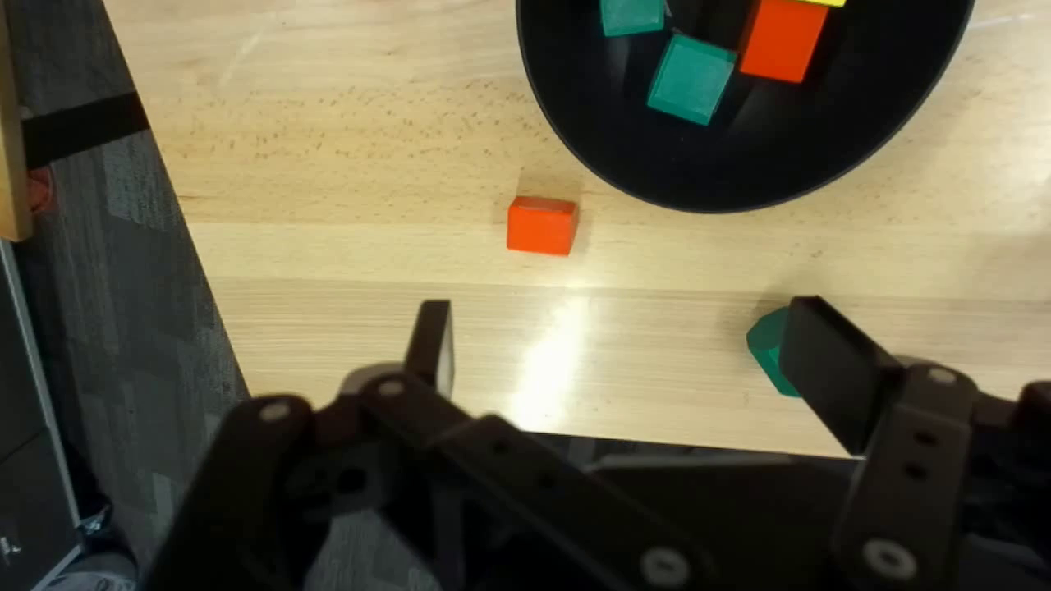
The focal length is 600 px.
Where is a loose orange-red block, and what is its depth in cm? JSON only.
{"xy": [541, 230], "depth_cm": 34.8}
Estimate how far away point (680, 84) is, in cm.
28.7
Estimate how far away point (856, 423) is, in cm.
13.0
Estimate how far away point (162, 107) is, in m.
0.383
